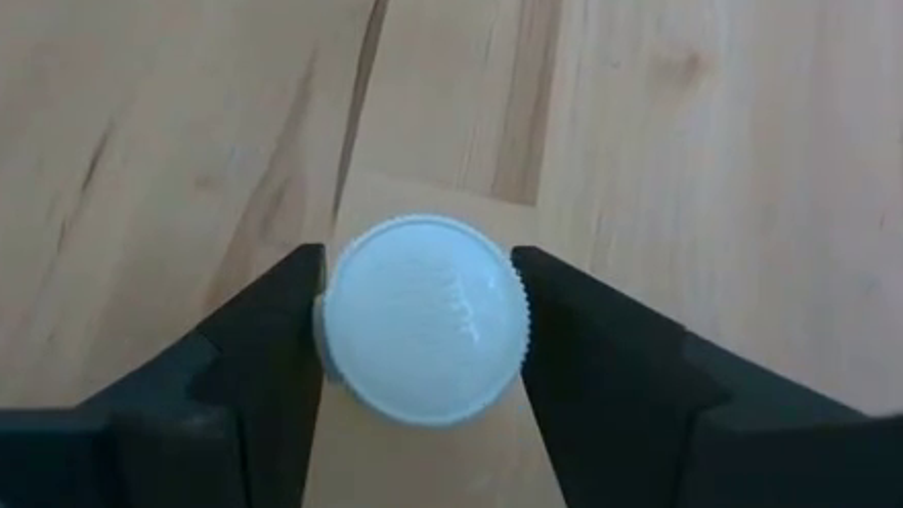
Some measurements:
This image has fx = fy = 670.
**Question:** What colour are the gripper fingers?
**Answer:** Black

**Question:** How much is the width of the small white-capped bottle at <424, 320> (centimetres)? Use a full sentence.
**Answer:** The breadth of the small white-capped bottle at <424, 320> is about 2.5 centimetres.

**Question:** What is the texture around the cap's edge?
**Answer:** The edge has small, fine ridges all around it.

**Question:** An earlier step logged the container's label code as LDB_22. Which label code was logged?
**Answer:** LDB_22

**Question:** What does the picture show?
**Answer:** A gripper's two black fingers hold a pale, round-capped object above a wooden surface.

